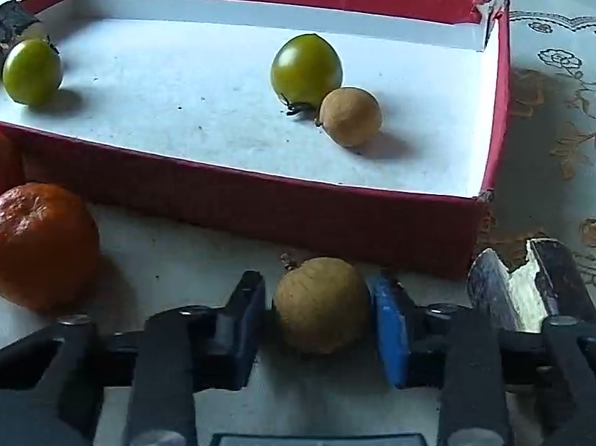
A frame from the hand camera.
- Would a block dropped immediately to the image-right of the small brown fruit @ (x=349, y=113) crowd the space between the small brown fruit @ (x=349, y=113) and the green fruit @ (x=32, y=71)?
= no
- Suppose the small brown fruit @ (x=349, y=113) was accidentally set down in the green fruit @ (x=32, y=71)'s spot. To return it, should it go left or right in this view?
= right
